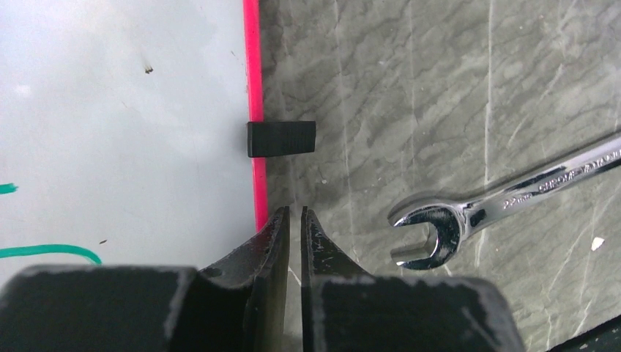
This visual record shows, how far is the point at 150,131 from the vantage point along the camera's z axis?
12.7cm

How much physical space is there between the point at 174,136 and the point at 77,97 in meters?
0.036

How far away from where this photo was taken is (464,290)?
0.033 m

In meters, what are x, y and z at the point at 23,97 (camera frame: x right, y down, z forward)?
(-0.103, -0.029, 0.113)

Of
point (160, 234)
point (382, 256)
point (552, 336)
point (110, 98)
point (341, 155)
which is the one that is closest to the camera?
point (110, 98)

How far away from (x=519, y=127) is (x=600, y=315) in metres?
0.167

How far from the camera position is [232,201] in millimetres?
146

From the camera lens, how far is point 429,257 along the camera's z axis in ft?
0.594

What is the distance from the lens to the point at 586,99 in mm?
166

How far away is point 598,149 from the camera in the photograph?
17.1cm

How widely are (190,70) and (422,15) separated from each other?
105 mm

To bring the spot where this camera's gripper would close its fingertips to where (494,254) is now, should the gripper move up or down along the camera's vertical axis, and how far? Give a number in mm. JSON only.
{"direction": "down", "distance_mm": 30}

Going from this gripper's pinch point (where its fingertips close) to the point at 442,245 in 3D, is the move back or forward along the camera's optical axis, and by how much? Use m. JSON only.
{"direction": "forward", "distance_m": 0.028}

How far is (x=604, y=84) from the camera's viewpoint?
6.48 inches

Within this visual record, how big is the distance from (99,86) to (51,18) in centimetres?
2.5

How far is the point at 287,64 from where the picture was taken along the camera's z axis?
143 millimetres

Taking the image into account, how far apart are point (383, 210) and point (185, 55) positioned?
4.80 inches

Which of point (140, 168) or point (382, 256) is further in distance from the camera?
point (382, 256)

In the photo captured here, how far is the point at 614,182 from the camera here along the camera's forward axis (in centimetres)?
18.6

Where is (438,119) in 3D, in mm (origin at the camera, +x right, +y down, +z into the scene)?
(66, -30, 161)

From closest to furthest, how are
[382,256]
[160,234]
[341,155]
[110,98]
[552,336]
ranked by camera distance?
[110,98], [160,234], [341,155], [382,256], [552,336]

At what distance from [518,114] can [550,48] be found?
0.034 meters

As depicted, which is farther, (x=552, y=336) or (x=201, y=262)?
(x=552, y=336)

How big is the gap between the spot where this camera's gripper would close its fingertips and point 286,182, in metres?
0.021

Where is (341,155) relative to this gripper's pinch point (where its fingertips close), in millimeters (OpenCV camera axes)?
(22, -29, 12)

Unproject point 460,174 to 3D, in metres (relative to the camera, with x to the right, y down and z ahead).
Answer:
(0.083, -0.002, 0.173)

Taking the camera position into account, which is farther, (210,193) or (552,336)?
(552,336)
